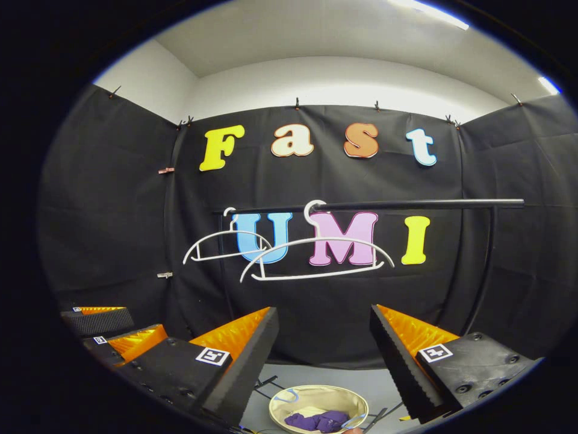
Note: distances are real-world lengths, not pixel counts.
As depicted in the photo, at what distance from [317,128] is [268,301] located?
1147mm

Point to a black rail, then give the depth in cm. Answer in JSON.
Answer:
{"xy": [410, 205], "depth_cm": 29.3}

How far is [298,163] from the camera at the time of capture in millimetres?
1001

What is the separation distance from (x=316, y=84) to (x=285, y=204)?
1.07m

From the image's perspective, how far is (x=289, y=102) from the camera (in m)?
1.12

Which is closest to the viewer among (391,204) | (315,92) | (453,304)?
(391,204)

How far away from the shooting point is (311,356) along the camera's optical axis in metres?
0.96

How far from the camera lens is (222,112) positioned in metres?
1.15

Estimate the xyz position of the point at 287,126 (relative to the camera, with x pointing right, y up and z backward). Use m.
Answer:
(-0.028, 0.587, -1.005)

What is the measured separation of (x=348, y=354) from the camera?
947 millimetres

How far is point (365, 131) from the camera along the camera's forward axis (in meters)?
0.97

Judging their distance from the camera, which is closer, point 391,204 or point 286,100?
point 391,204

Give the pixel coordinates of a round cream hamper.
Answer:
[310, 400]

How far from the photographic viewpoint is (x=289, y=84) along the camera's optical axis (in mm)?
1126

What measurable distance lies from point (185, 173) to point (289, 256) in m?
0.84

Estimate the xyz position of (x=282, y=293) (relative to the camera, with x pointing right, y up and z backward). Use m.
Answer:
(-0.047, -0.467, -0.977)

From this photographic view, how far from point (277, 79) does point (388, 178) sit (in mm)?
1200

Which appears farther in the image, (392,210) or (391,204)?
(392,210)

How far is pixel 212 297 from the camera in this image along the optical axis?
1.03 metres
